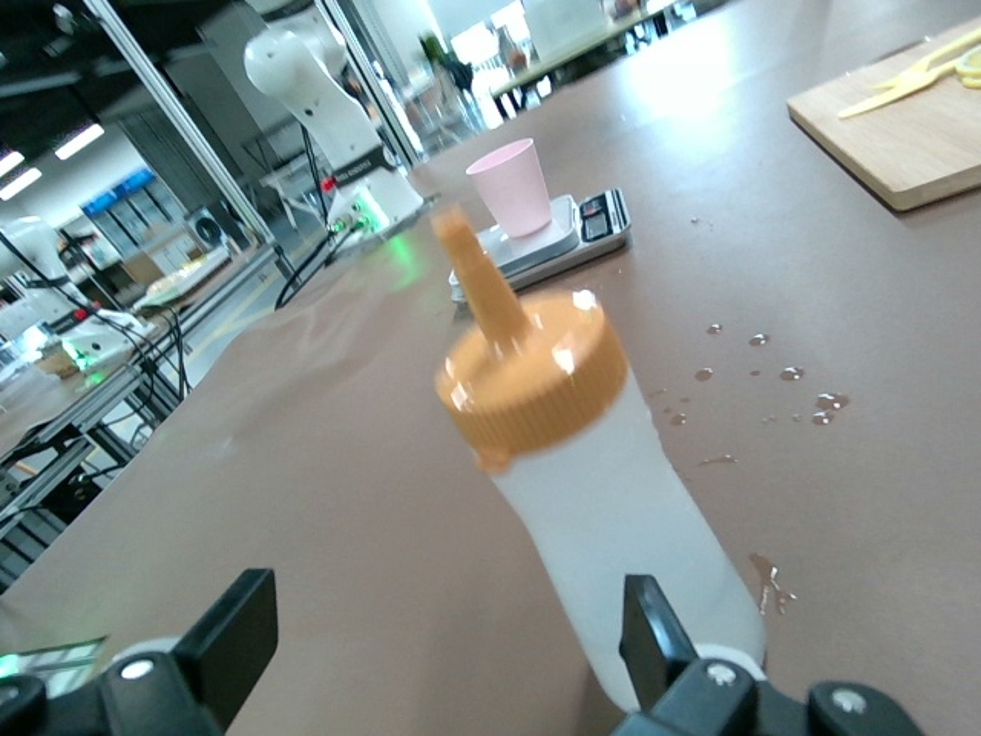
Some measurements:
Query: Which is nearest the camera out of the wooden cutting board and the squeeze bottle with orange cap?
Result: squeeze bottle with orange cap
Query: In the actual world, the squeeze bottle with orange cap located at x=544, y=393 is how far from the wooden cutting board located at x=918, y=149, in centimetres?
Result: 46.1
